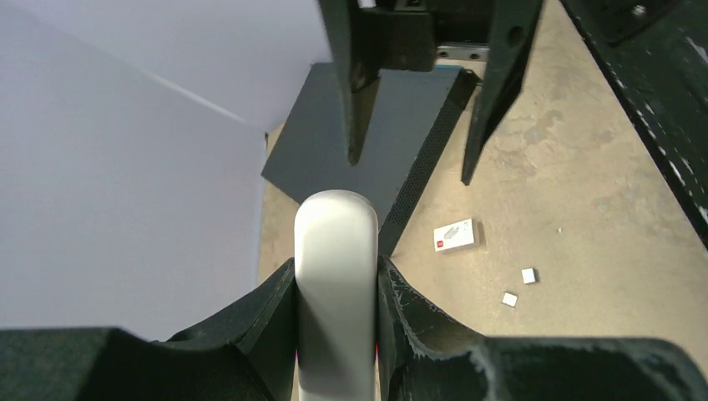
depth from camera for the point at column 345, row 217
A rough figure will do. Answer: 117 mm.
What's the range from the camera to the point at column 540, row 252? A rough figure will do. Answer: 377 mm.
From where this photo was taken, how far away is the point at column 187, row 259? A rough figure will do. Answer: 720 mm.
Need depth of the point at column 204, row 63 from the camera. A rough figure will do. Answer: 812 mm.
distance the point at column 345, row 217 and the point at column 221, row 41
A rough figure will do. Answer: 793 mm.
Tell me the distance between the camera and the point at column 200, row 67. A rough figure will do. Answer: 817 mm.
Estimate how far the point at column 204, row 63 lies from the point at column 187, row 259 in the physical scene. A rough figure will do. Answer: 440 mm.
